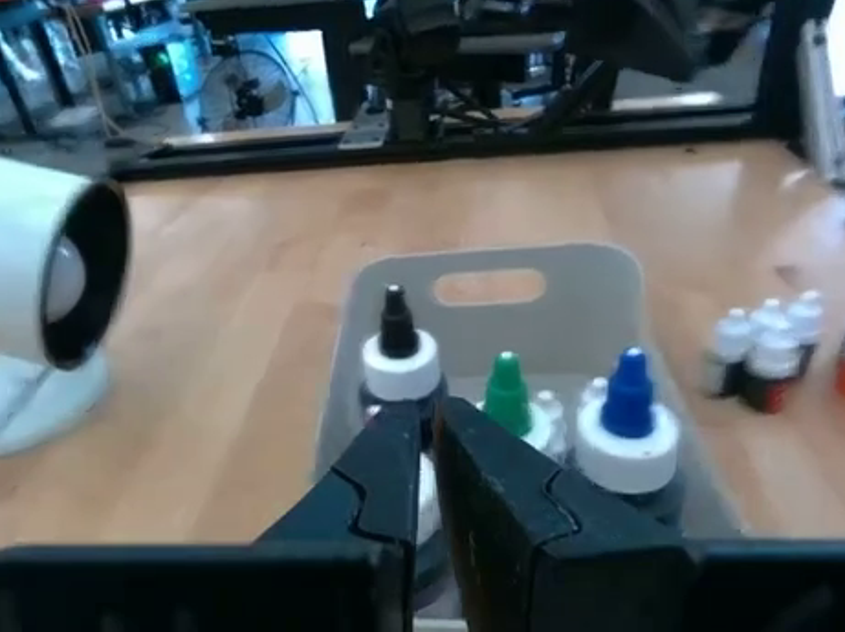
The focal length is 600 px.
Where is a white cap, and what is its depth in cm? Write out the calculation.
Position in the image: (732, 345)
Endpoints: (720, 355), (746, 316)
Apparent size = sqrt((746 - 720)**2 + (355 - 316)**2) = 47 px
Actual size ~ 2.3 cm
Distance = focal length * actual size / apparent size = 600 * 2.3 / 47 = 29.4 cm
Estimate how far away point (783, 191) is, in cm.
49.4
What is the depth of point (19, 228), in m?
0.279
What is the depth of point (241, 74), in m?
3.418
